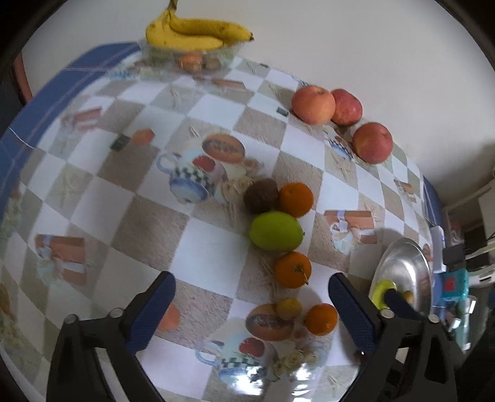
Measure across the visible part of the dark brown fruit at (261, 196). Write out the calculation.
Real span ≈ 3.5 cm
Edges: (244, 202), (278, 191)
Span in the image = sqrt((278 - 244)^2 + (202 - 191)^2) = 36 px
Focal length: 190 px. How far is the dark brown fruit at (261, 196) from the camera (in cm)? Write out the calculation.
Depth = focal length * real span / span in the image = 190 * 3.5 / 36 = 18.5 cm
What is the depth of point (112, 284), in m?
0.137
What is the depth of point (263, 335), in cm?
16.1
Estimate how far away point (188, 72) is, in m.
0.250
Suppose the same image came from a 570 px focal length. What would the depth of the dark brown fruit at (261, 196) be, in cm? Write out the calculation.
Depth = focal length * real span / span in the image = 570 * 3.5 / 36 = 55.4 cm
